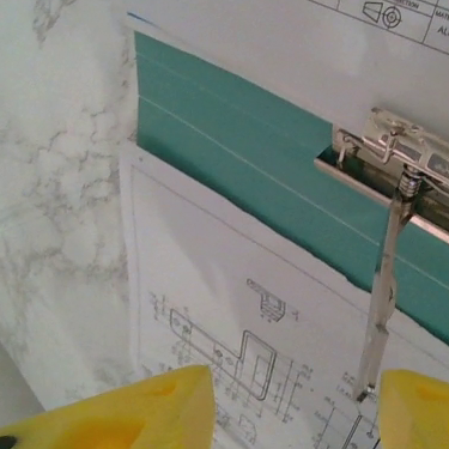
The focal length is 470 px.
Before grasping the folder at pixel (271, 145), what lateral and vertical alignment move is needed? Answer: 1.0 centimetres left; 2.0 centimetres up.
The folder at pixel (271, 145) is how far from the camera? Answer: 17.4 centimetres.
